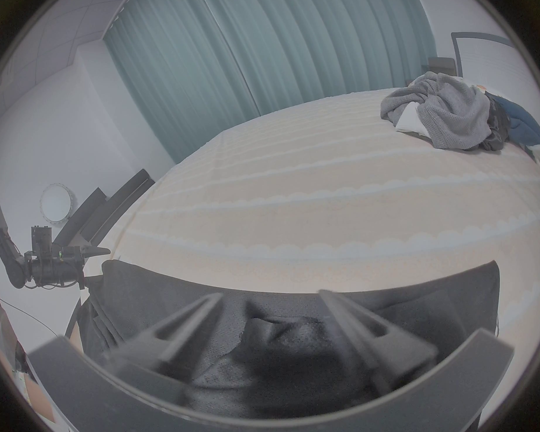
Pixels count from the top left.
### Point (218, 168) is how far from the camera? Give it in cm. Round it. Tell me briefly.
Looks like 39 cm.

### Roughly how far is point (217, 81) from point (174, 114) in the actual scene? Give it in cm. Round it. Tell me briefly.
Roughly 77 cm in a straight line.

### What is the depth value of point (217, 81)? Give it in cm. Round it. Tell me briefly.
Around 113 cm.

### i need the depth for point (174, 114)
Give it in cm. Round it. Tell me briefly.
147 cm, roughly.

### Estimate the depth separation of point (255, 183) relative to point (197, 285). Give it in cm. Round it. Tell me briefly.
12 cm.

